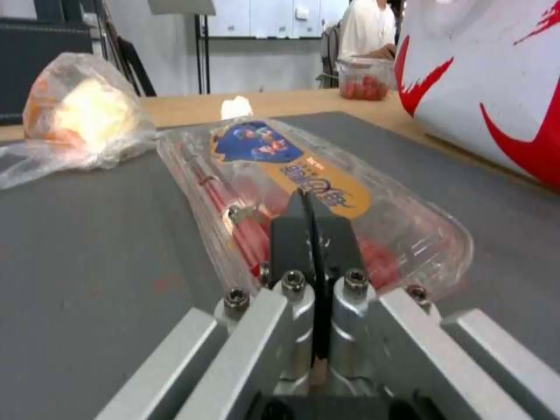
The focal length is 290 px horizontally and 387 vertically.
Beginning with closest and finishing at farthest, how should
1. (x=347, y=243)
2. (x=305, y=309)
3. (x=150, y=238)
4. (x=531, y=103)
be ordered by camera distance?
(x=305, y=309) < (x=347, y=243) < (x=150, y=238) < (x=531, y=103)

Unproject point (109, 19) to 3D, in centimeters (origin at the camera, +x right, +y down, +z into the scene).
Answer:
(-128.2, -108.5, 212.3)

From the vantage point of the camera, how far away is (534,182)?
279 millimetres

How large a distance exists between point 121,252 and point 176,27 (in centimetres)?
285.7

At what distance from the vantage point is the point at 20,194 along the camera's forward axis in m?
0.214

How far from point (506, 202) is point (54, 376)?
0.318 meters

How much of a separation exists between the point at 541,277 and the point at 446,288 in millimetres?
60

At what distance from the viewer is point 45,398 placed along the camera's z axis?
10.3 cm

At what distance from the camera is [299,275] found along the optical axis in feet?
0.317

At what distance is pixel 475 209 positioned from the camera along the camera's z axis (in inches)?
9.13

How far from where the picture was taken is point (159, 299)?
0.142m

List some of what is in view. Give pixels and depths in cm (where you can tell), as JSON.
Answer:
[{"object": "crumpled tissue", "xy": [236, 108], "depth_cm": 35.3}, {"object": "clear clamshell box", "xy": [350, 192]}]

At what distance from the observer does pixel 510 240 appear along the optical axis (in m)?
0.197

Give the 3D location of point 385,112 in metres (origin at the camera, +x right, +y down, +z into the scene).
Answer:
(0.199, -0.138, 0.530)

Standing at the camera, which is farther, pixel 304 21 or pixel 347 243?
pixel 304 21

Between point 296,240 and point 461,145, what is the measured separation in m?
0.309

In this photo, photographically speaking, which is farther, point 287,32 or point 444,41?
point 287,32

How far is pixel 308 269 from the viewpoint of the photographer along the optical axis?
0.102 meters
